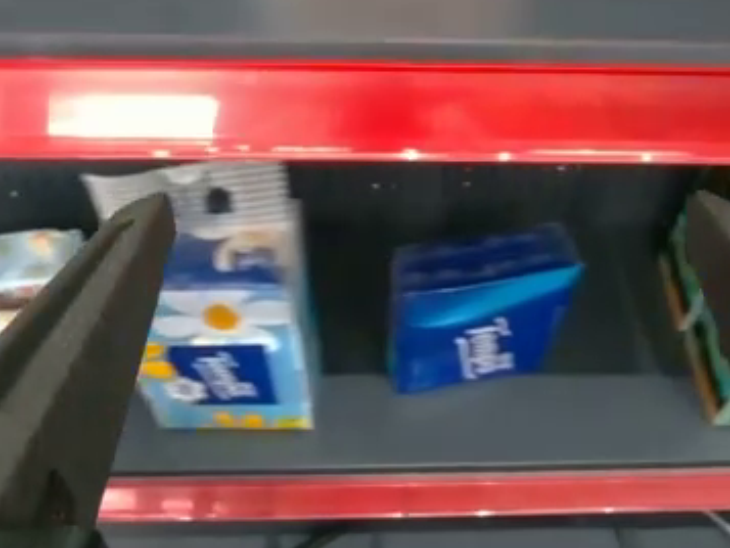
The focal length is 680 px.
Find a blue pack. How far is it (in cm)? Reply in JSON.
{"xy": [483, 309], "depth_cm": 54.2}
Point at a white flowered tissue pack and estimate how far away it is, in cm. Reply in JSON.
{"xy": [223, 352], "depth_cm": 50.5}
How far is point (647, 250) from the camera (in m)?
0.732
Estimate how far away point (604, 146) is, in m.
0.274
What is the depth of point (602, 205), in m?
0.720
